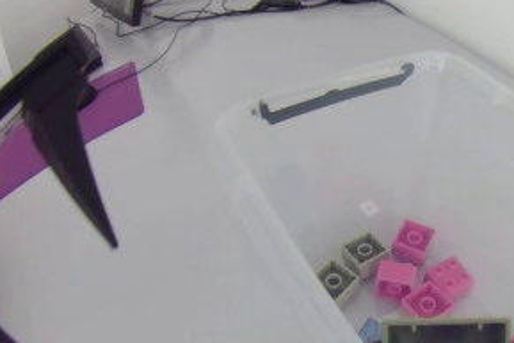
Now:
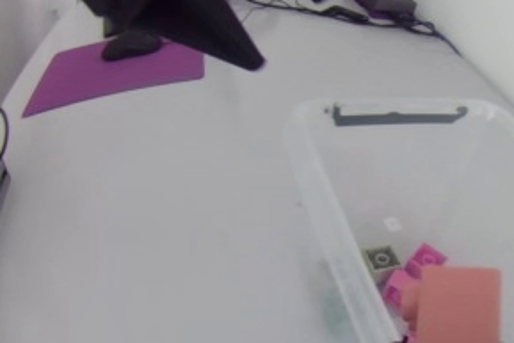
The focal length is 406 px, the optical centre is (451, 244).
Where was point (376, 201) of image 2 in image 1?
[347, 188]
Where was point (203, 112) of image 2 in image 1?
[151, 148]
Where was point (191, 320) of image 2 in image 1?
out of view
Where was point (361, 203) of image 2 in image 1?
[333, 194]
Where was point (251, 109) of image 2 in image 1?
[198, 129]
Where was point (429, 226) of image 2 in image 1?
[408, 201]
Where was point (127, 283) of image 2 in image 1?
out of view
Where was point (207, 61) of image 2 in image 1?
[144, 93]
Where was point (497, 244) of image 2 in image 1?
[484, 204]
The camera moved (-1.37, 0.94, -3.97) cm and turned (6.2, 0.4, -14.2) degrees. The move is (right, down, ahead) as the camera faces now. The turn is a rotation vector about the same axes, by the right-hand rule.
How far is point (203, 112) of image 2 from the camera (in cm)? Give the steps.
Same point in image 1: (151, 148)
Lens distortion: too large to triangulate
Depth ~ 46.8 cm
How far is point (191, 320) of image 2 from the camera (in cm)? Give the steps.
Same point in image 1: out of view, so can't triangulate
Depth ~ 29.8 cm
